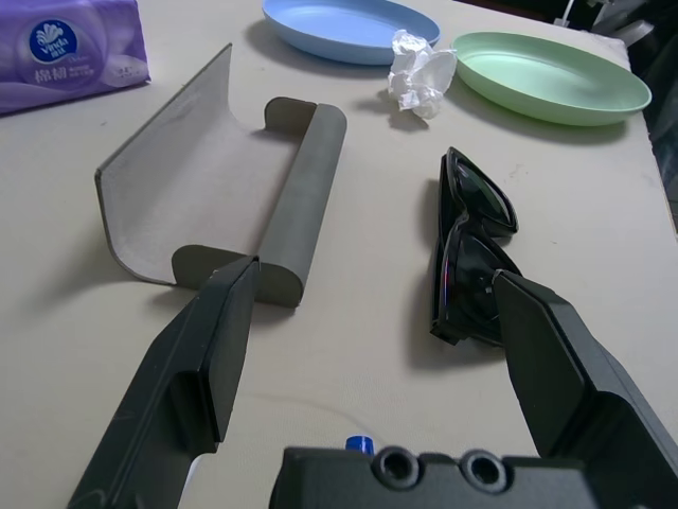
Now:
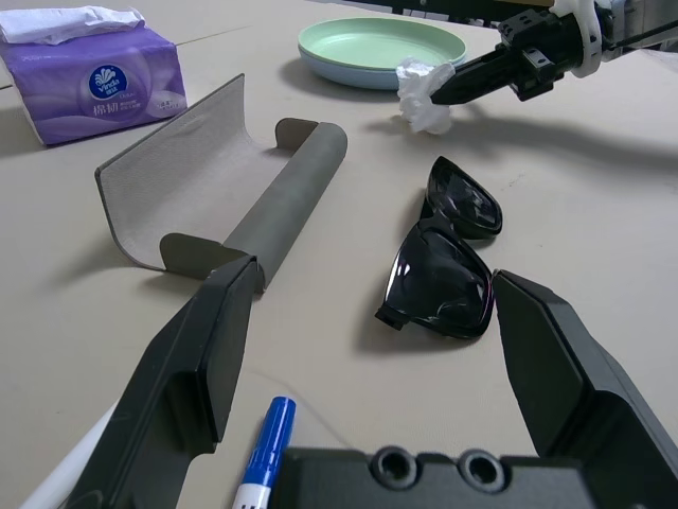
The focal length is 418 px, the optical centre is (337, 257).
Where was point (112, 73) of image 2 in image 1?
[59, 31]
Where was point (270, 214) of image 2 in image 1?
[296, 218]
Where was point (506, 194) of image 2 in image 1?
[510, 186]
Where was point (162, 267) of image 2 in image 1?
[171, 281]
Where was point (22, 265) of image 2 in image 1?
out of view
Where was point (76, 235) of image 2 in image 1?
[47, 243]
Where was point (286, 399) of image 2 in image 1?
[363, 439]
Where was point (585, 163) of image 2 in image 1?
[571, 153]
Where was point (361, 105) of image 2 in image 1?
[343, 81]
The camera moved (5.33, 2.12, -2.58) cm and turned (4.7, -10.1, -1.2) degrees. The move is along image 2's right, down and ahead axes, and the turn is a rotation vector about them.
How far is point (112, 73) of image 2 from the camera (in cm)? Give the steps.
Match in image 1: (59, 31)
Lens distortion: small
With the camera's turn undone = (59, 31) rotated by (-4.7, 10.1, 1.2) degrees = (167, 87)
Parallax in x = 167 - 112 = 55 px
Pixels from centre = 167 - 337 = -170 px
Depth = (focal length · move right - pixels from centre · move ahead) / parallax = (418 · 5.33 - (-170) · (-2.58)) / 55 = (2227.94 - 438.6) / 55 = 1789.34 / 55 = 32.5 cm
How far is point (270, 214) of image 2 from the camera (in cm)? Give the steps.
Match in image 1: (296, 218)
Lens distortion: small
With the camera's turn undone = (296, 218) rotated by (-4.7, 10.1, 1.2) degrees = (370, 252)
Parallax in x = 370 - 270 = 100 px
Pixels from centre = 370 - 337 = 33 px
Depth = (focal length · move right - pixels from centre · move ahead) / parallax = (418 · 5.33 - 33 · (-2.58)) / 100 = (2227.94 - (-85.14)) / 100 = 2313.08 / 100 = 23.1 cm
